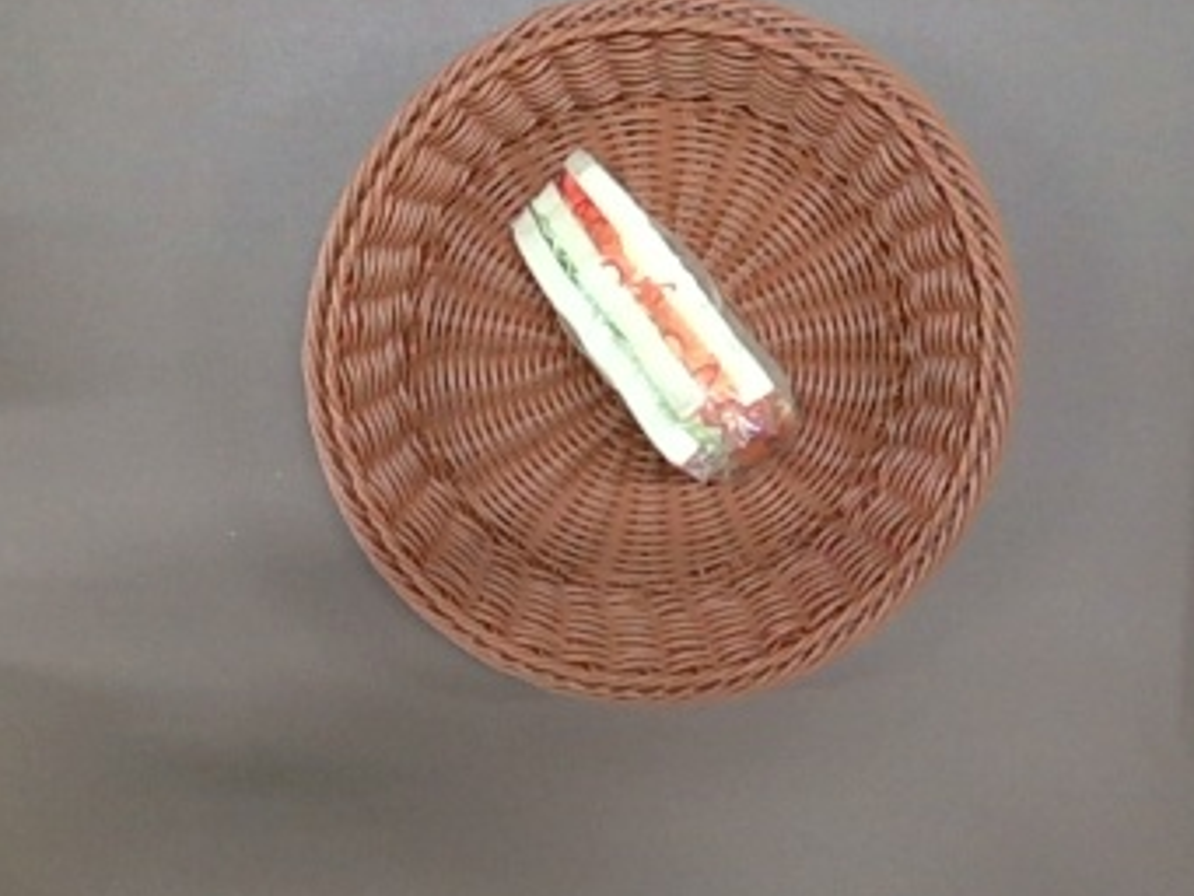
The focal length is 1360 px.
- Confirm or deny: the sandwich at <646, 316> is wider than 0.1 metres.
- Nope.
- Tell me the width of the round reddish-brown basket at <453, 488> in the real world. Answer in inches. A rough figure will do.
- 12 inches.
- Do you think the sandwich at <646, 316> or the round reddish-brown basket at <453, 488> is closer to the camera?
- The sandwich.
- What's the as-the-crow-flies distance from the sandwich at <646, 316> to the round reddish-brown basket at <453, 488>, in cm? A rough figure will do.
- 14 centimetres.
